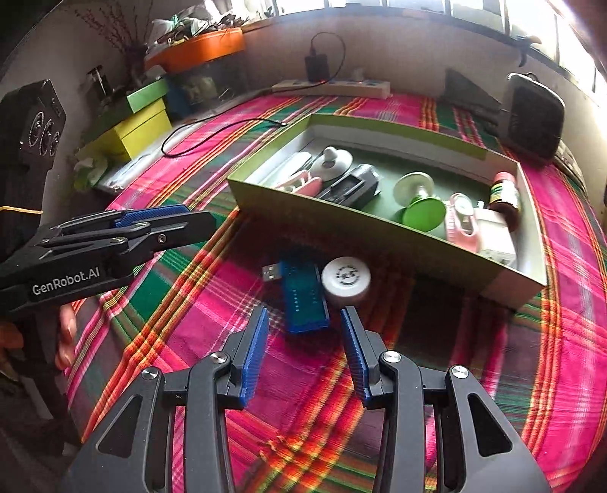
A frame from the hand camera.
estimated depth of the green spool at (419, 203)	13.3 cm
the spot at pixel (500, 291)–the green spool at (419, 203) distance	8.0 cm
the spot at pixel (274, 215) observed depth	17.7 cm
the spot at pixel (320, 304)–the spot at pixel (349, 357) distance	3.8 cm
